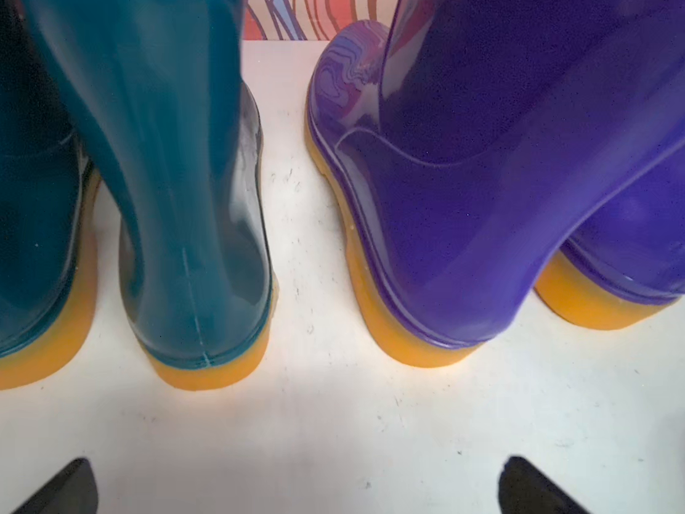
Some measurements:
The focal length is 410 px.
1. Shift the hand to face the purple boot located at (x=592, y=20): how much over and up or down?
58 mm right, 89 mm up
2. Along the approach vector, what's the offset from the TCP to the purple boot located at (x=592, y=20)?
29 mm
